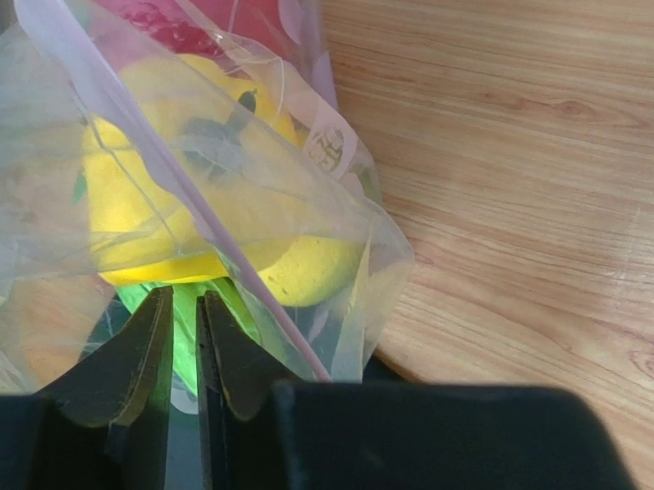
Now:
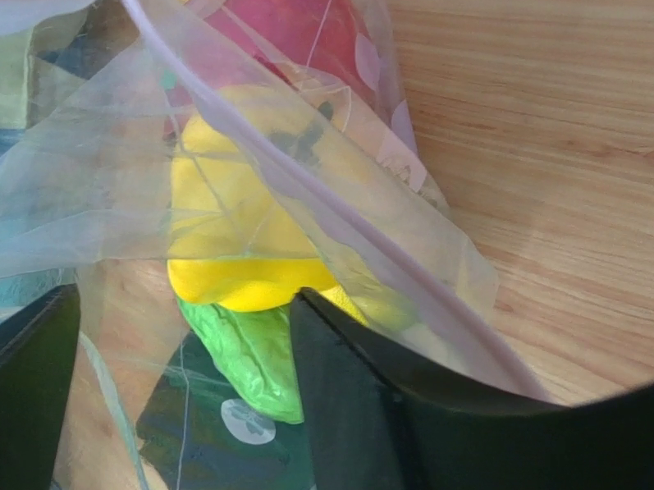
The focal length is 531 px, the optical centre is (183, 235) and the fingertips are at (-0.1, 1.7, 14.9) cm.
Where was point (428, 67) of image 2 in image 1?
[350, 17]
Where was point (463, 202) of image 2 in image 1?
[386, 157]
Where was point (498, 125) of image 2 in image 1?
[418, 77]
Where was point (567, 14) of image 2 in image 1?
out of view
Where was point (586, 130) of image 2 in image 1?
[501, 83]
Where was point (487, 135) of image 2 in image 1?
[408, 88]
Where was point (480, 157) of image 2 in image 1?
[402, 111]
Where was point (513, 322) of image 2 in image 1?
[433, 274]
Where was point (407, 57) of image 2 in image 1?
[329, 7]
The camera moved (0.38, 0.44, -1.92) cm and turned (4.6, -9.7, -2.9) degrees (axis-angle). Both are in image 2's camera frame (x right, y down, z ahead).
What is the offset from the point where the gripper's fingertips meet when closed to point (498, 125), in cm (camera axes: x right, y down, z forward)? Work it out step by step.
Match in image 1: (418, 77)
Lens distortion: small
Without the rotation = (418, 77) rotated by (-4.6, 9.7, 2.9) degrees = (536, 125)
Shift in x = 536 - 498 = 38 px
Pixels from centre = 536 - 183 = 353 px
Depth = (focal length * move right - pixels from centre * move ahead) / shift = (531 * 0.38 - 353 * (-1.92)) / 38 = (201.78 - (-677.76)) / 38 = 879.54 / 38 = 23.1 cm
Right of the camera ~ 13.8 cm
Down from the camera ~ -4.9 cm
From the fingertips = (right, down, depth) - fingertips = (13.8, -4.9, 23.1) - (-0.1, 1.7, 14.9) = (13.9, -6.6, 8.2) cm
Would closing now pinch that exact spot? no
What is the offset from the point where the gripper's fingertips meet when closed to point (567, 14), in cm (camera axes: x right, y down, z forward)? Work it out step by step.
Match in image 1: out of view, so can't triangulate
Depth by eye ~ 20.9 cm
Right of the camera ~ 15.3 cm
Down from the camera ~ -8.8 cm
From the fingertips = (right, down, depth) - fingertips = (15.3, -8.8, 20.9) - (-0.1, 1.7, 14.9) = (15.4, -10.5, 6.0) cm
Would closing now pinch that exact spot? no
